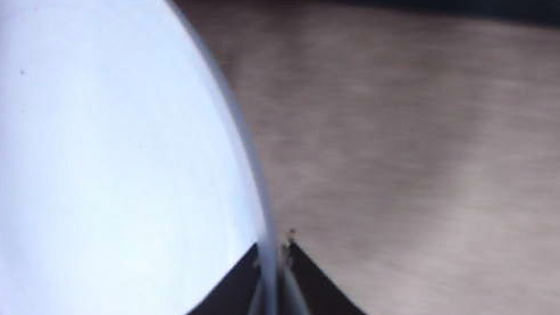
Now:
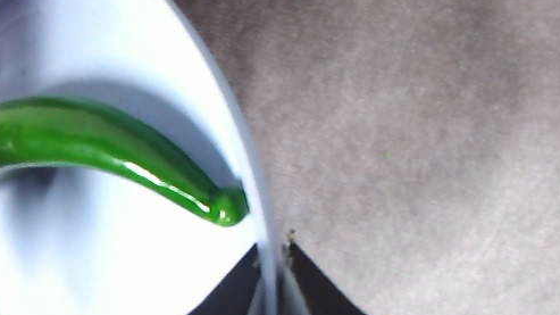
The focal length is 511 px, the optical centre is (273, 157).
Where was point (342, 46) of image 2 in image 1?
hidden
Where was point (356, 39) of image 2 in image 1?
hidden
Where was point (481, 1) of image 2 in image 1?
[314, 63]
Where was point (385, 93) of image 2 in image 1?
hidden
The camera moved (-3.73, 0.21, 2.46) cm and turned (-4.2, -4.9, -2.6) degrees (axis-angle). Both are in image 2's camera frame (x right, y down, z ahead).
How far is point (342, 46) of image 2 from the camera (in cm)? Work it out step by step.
Match in image 1: hidden, so can't triangulate
Depth by eye ≈ 21.4 cm
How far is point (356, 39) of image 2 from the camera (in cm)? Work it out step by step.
Match in image 1: hidden, so can't triangulate
Depth by eye ≈ 21.0 cm
